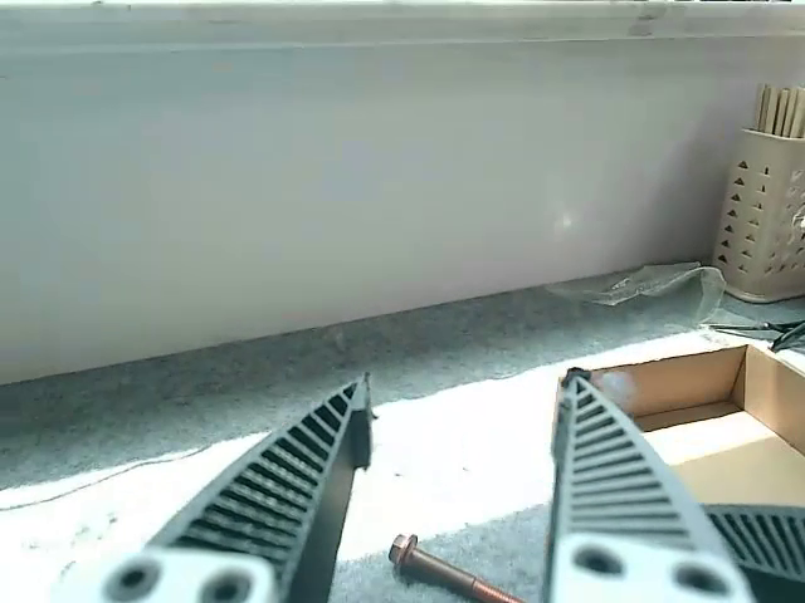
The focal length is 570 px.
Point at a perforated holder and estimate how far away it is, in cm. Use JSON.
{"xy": [766, 214], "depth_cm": 54.7}
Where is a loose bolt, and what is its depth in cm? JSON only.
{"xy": [447, 574], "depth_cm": 28.7}
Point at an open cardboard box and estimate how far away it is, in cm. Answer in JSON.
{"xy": [666, 382], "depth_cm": 39.3}
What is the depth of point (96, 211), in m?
0.424
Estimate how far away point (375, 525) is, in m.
0.326
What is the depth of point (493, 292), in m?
0.590
